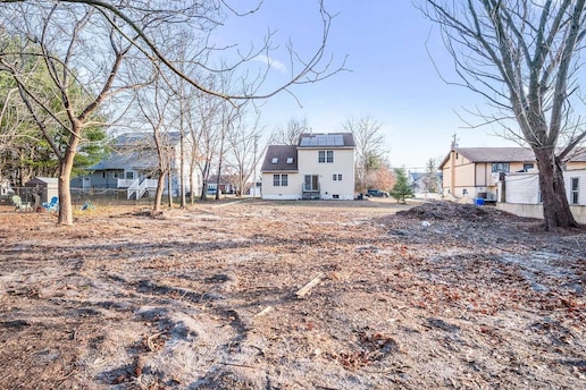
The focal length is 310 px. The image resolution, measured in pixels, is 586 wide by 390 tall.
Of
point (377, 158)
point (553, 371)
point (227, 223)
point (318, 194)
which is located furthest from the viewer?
point (377, 158)

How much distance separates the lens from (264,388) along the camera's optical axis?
1.90 metres

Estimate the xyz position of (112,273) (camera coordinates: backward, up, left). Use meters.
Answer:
(-4.36, -1.10, 2.49)

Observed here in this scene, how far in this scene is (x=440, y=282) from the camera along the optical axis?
4.11 metres

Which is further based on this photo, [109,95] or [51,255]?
[109,95]

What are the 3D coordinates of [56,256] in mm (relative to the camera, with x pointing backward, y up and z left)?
(-5378, -1058, 4032)

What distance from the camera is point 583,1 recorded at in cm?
757

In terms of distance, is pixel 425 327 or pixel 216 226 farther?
pixel 216 226

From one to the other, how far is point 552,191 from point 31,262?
41.1 ft

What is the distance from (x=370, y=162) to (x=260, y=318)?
37480mm

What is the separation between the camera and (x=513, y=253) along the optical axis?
6.13 metres

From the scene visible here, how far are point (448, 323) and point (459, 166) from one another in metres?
35.1

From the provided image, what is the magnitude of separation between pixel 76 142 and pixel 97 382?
28.4 ft

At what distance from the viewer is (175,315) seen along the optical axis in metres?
2.90

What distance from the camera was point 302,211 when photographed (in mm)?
16179

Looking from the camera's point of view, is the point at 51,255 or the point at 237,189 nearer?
the point at 51,255

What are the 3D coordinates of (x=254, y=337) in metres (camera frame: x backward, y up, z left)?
(-2.52, -1.15, 0.30)

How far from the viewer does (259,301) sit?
3.38 meters

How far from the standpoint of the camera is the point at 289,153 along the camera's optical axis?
30.7 metres

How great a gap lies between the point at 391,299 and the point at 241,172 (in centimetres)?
3295

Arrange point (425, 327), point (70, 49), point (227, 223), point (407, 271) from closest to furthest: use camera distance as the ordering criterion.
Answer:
point (425, 327)
point (407, 271)
point (70, 49)
point (227, 223)

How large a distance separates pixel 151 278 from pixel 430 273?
12.8 feet

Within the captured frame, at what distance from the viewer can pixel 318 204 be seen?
72.6 feet
